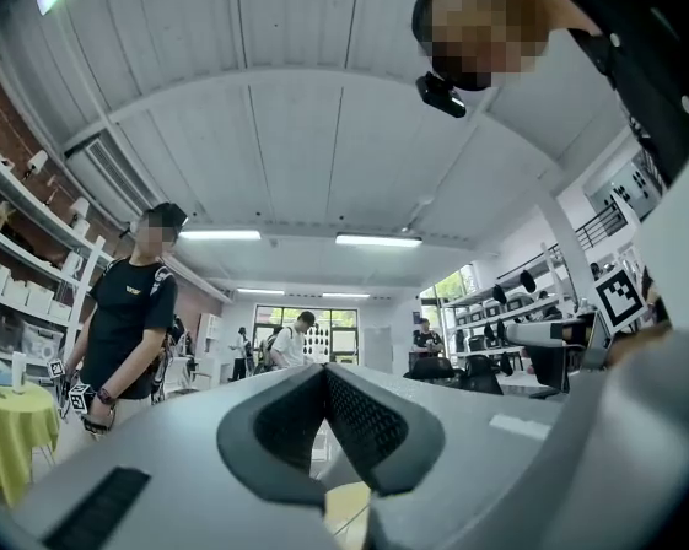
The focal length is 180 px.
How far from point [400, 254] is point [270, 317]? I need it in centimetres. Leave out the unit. 421.4
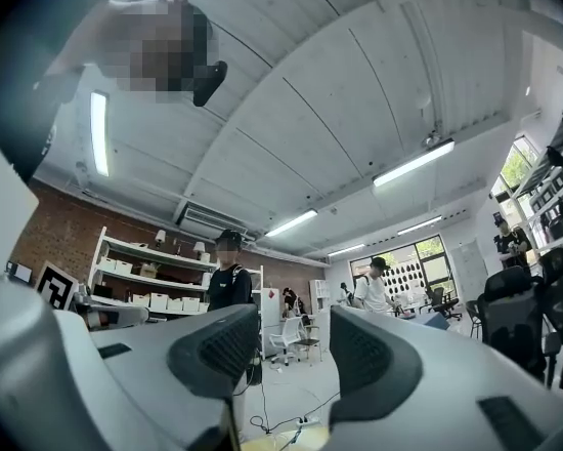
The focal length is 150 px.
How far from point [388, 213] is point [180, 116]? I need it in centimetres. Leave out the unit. 446.8
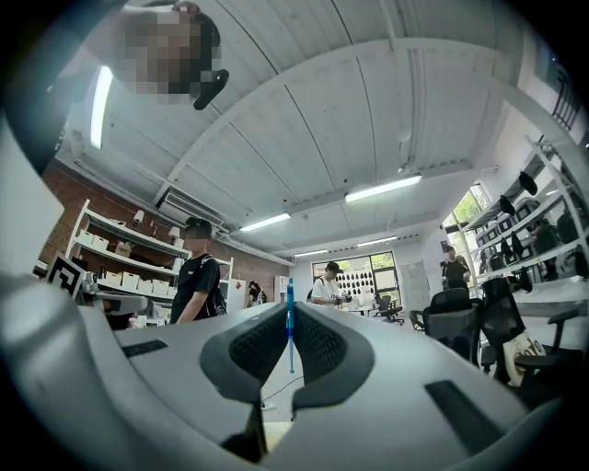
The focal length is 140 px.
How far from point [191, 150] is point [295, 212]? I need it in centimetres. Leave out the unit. 210.1
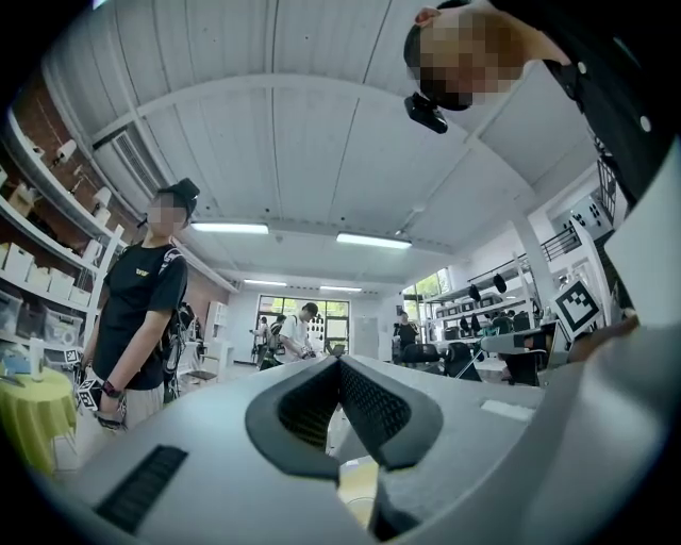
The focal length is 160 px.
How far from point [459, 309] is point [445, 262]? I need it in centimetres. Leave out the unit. 170.5
